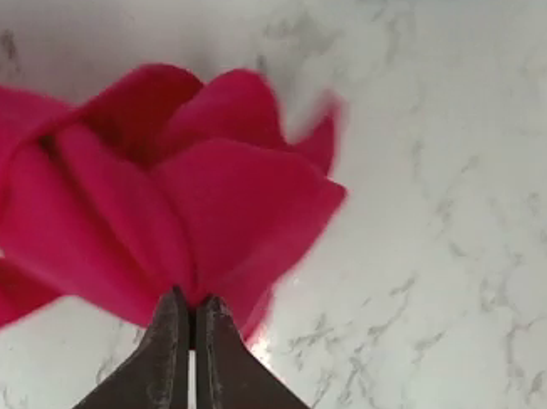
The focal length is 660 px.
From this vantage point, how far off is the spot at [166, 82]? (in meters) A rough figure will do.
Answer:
Estimated at 0.30 meters.
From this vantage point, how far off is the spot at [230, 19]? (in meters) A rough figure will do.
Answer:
Estimated at 0.34 meters.
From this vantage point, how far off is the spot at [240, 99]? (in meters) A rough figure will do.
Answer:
Estimated at 0.29 meters.
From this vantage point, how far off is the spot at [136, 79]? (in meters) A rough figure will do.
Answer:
Estimated at 0.30 meters.
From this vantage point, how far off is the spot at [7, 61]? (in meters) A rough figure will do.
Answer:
Estimated at 0.32 meters.
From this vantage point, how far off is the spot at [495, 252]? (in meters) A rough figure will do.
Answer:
Estimated at 0.37 meters.
